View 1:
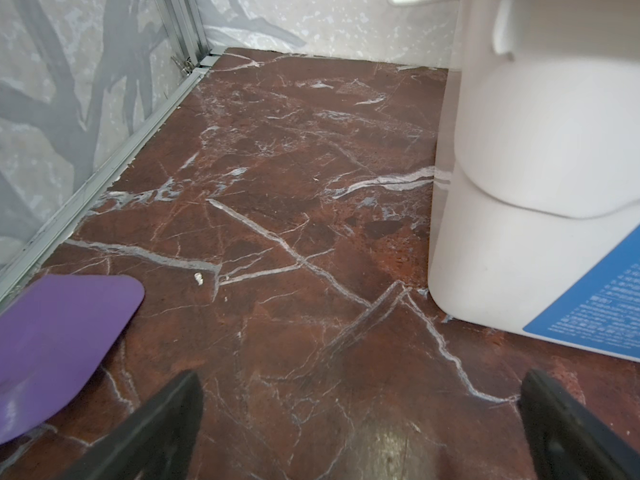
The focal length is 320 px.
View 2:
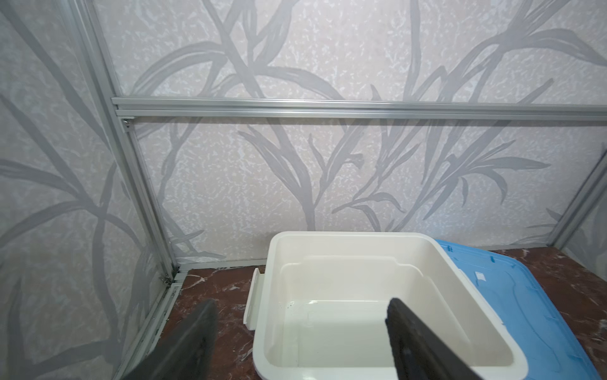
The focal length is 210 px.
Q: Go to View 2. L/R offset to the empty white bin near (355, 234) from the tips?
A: Just about 0.11 m right.
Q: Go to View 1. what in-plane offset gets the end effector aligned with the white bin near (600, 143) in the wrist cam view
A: Shift 0.06 m right and 0.06 m up.
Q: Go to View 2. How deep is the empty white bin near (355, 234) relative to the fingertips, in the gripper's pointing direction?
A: Roughly 0.29 m ahead of the tips.
